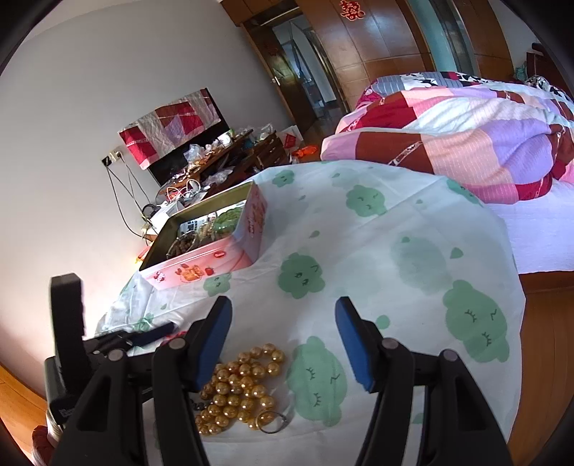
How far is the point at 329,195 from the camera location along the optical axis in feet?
0.95

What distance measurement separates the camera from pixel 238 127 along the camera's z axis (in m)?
2.07

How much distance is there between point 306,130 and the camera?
307.4cm

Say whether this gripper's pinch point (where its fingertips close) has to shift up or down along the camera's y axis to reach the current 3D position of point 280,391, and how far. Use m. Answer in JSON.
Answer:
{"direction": "down", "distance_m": 0.071}

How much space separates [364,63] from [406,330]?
3.06m

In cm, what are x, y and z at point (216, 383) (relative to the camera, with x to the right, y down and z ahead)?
(-5.1, 11.1, 14.6)

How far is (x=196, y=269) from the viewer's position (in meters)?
0.28

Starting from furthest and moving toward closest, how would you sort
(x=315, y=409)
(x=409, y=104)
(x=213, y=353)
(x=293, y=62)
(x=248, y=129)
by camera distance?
1. (x=293, y=62)
2. (x=248, y=129)
3. (x=409, y=104)
4. (x=315, y=409)
5. (x=213, y=353)

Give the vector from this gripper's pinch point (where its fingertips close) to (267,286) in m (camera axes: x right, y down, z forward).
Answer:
(-0.014, 0.007, 0.096)

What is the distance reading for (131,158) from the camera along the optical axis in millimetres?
1265

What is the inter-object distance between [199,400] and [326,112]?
4.46m

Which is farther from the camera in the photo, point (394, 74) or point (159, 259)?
point (394, 74)

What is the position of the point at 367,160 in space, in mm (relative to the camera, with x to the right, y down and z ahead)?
(200, -192, 449)

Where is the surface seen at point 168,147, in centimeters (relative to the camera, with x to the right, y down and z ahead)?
(-81.9, -71.5, 135.0)

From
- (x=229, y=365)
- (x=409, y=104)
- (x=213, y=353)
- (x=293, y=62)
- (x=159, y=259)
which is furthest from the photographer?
(x=293, y=62)

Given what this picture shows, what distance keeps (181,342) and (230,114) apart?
2.43 meters

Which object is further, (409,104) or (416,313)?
(409,104)

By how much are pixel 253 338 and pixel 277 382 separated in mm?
51

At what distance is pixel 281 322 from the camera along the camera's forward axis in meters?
0.18

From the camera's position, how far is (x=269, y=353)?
15.9 centimetres

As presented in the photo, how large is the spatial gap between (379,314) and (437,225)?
102 mm

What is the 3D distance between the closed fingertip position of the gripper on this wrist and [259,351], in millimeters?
61

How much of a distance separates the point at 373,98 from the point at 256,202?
109.4 centimetres

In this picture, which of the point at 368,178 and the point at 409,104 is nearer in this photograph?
the point at 368,178

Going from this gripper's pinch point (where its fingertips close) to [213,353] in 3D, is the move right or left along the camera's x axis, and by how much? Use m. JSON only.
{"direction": "left", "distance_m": 0.028}

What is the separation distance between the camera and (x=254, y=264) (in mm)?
263

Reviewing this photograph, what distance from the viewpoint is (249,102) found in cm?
220.3
